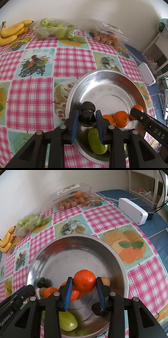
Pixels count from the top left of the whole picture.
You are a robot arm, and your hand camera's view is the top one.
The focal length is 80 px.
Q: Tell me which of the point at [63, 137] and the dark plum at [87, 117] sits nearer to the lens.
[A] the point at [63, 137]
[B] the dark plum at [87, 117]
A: A
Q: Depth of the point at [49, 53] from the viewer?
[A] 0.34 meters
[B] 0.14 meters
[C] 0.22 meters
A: C
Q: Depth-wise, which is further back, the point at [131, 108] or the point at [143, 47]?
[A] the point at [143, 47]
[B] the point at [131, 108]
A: A
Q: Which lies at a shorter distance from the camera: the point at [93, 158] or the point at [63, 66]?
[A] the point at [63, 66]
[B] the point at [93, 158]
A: B
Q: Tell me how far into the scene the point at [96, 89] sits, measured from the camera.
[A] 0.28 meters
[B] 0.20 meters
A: B
